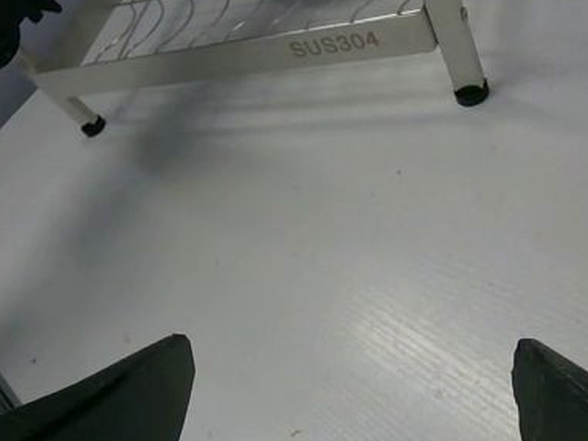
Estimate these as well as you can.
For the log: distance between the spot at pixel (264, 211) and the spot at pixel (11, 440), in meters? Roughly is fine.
0.36 m
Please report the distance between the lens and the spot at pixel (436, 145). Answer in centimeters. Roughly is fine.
40 cm
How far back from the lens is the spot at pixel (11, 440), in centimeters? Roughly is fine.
9 cm
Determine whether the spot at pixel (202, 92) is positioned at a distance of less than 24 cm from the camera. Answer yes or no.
no
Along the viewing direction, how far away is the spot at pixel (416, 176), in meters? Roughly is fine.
0.40 m
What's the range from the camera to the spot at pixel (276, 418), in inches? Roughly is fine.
14 in
